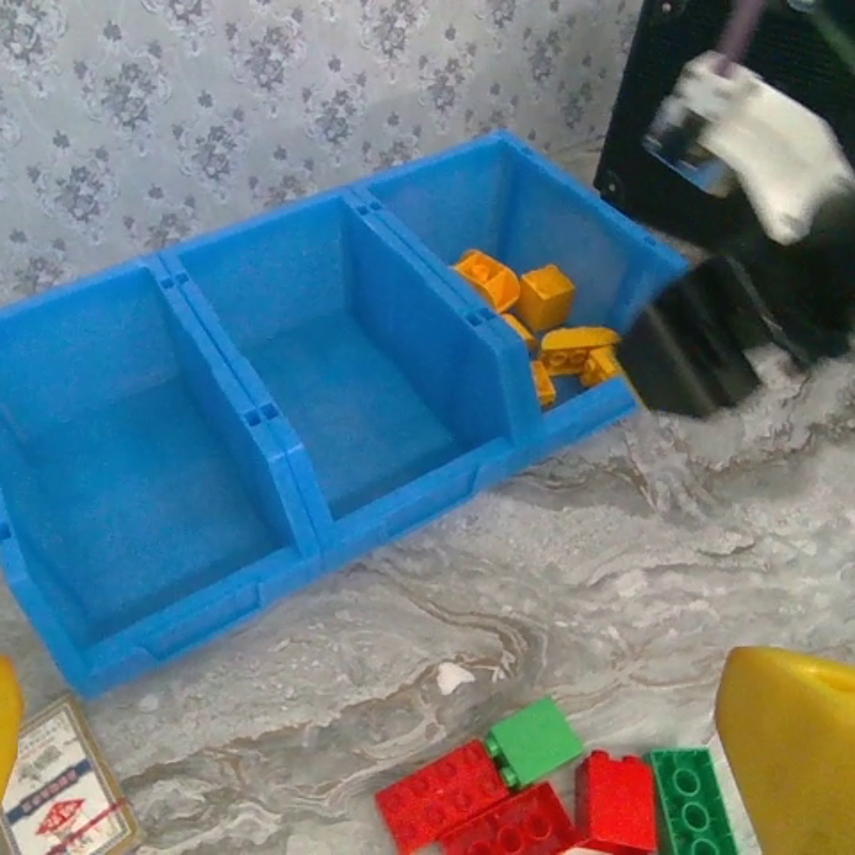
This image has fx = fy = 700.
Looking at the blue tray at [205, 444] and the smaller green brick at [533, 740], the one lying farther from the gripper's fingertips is the blue tray.
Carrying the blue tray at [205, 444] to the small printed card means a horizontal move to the left in the frame.
